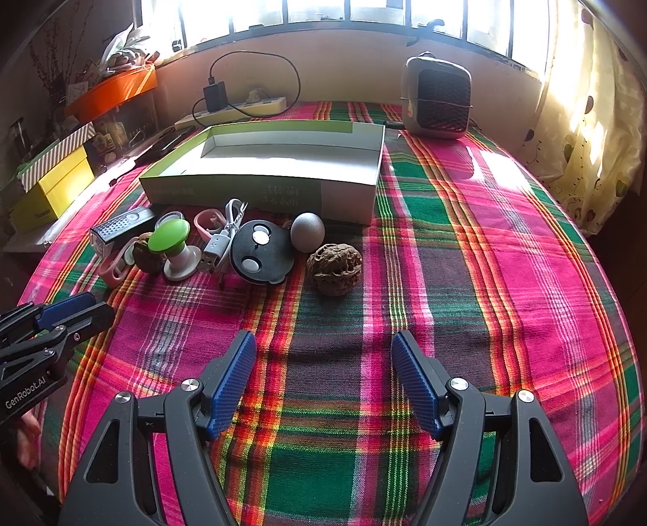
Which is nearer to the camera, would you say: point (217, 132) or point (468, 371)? Point (468, 371).
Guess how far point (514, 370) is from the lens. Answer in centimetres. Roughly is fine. 10 centimetres.
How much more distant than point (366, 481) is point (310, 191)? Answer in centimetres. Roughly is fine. 10 centimetres.
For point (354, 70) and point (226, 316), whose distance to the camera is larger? Point (354, 70).
